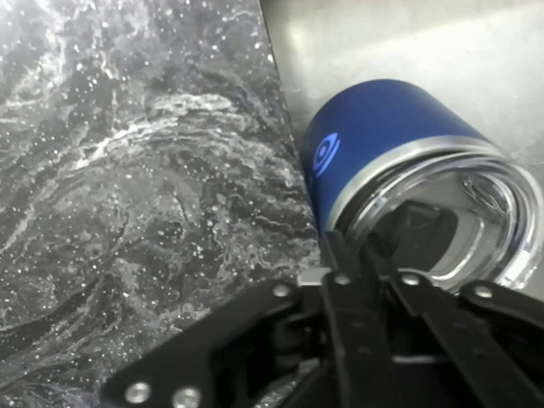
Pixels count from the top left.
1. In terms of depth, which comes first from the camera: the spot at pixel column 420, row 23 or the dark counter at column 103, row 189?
The nearer to the camera, of the spot at pixel column 420, row 23 and the dark counter at column 103, row 189, is the dark counter at column 103, row 189.
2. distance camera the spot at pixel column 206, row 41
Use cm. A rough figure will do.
The spot at pixel column 206, row 41 has a depth from the camera of 18 cm.
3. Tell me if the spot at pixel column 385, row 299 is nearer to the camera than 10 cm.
no
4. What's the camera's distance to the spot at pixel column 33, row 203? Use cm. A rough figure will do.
The spot at pixel column 33, row 203 appears at a camera distance of 20 cm.
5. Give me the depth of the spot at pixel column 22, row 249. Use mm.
The range from the camera to the spot at pixel column 22, row 249 is 207 mm.
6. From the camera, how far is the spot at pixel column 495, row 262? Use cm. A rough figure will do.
The range from the camera to the spot at pixel column 495, row 262 is 18 cm.
